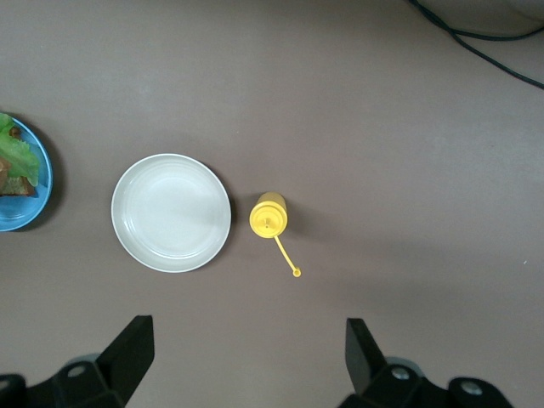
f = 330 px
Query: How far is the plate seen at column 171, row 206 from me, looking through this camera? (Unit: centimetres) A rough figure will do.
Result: Approx. 55 centimeters
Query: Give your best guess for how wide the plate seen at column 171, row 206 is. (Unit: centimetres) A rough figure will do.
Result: Approx. 20 centimeters
